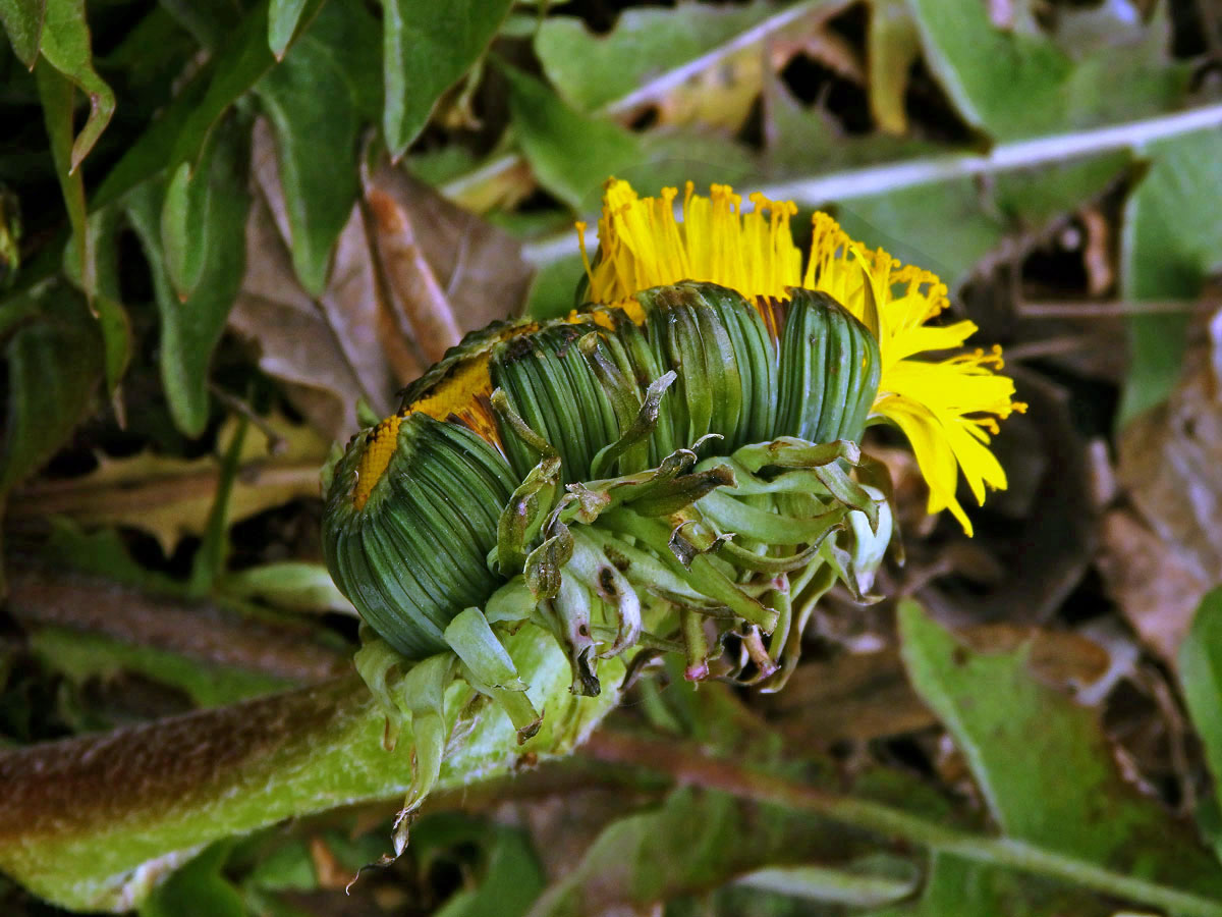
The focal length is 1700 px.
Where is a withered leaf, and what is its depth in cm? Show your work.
Position in the image: (369, 292)
Edges: (237, 331), (518, 246)
Span in the image = √((518 − 237)² + (331 − 246)²) = 294 px
Real span ≈ 2.7 cm
Distance from the camera = focal length × real span ÷ span in the image = 1700 × 2.7 ÷ 294 = 15.6 cm
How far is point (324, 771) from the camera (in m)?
0.12
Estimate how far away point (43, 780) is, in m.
0.13
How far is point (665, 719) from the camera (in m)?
0.18
